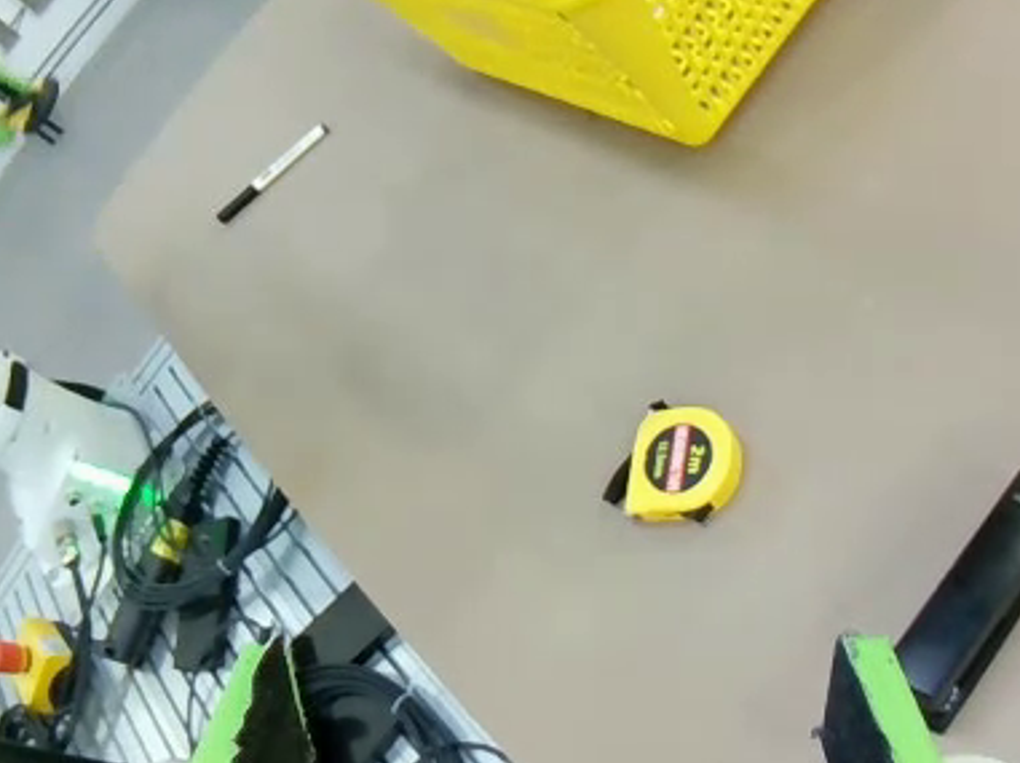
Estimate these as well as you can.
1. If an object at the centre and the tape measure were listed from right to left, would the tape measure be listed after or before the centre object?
before
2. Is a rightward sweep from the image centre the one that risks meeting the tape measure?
yes
